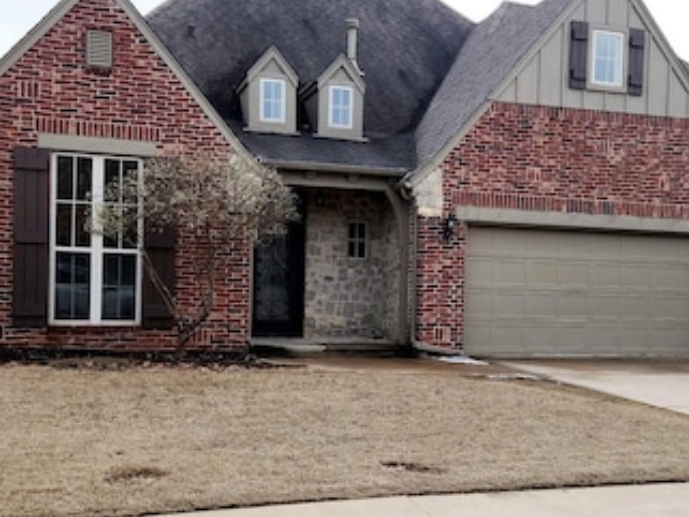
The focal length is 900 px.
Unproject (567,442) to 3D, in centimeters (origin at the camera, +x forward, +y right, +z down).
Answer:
(756, 192, 159)

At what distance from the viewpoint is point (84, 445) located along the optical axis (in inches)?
282

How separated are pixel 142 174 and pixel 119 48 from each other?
1.84 m

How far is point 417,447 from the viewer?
24.2 ft

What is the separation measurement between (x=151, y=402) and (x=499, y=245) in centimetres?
781

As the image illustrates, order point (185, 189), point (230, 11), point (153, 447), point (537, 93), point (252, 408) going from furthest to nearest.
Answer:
point (230, 11), point (537, 93), point (185, 189), point (252, 408), point (153, 447)

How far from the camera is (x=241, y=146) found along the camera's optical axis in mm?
13648

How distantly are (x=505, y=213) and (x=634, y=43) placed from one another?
381 centimetres

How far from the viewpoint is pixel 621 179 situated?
15387 millimetres

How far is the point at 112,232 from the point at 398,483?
7394 mm

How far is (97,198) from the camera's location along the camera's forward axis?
12.8 meters

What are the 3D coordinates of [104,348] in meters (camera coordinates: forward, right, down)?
(12.78, -3.34, 1.27)

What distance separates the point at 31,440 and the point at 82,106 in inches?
268

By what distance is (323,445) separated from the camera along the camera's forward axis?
734 cm

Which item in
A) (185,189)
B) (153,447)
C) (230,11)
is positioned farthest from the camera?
(230,11)

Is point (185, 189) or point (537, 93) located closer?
point (185, 189)

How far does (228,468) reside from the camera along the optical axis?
6.49m

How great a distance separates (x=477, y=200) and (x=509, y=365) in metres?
2.90

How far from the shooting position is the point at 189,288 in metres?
13.2

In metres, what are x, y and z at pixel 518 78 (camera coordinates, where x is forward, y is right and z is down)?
(14.96, 2.90, -3.00)

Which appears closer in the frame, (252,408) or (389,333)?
(252,408)

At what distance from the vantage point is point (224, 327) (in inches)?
528

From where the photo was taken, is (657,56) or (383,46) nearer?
(657,56)
